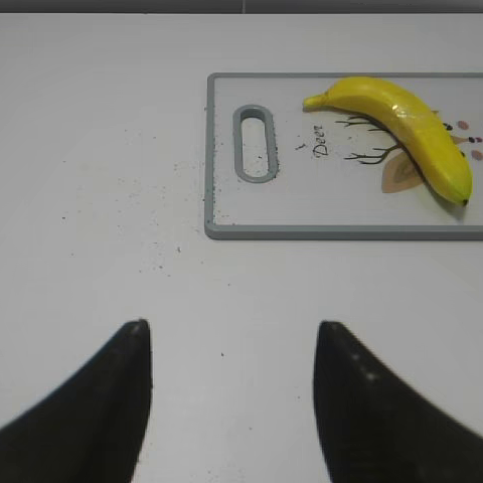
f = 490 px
### sideways offset the banana at (374, 98) vs gripper
(in inches)
Probably 5.5 in to the right.

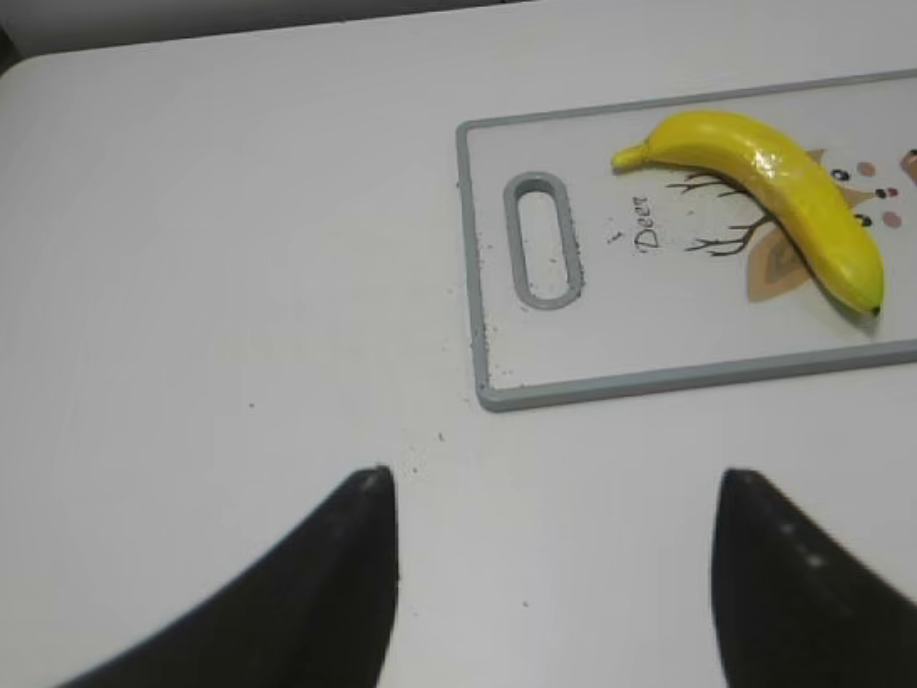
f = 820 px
### sideways offset the banana at (730, 144) vs gripper
(in inches)
Probably 4.3 in to the right.

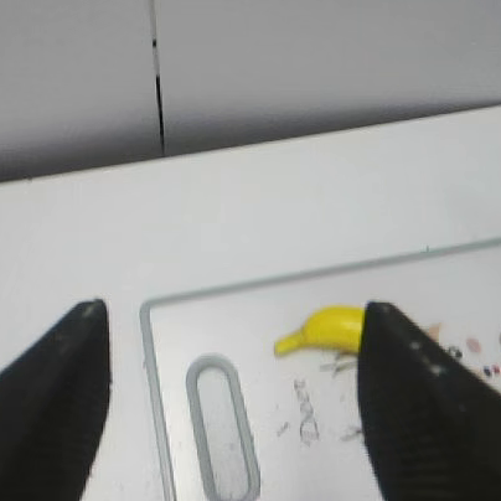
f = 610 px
### sideways offset the banana at (335, 328) vs gripper
(in inches)
Probably 3.2 in to the right.

